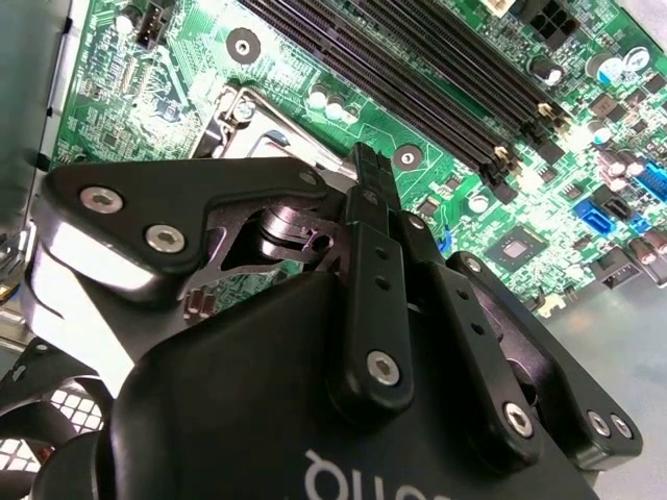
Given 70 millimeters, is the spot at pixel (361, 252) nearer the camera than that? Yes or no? no
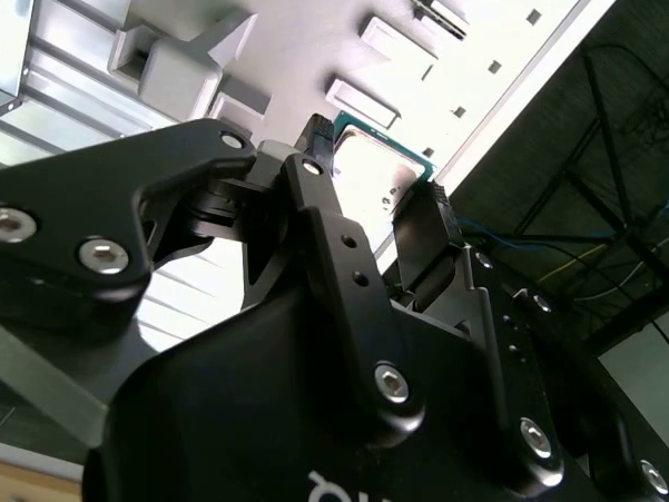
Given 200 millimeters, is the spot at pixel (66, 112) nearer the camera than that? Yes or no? no
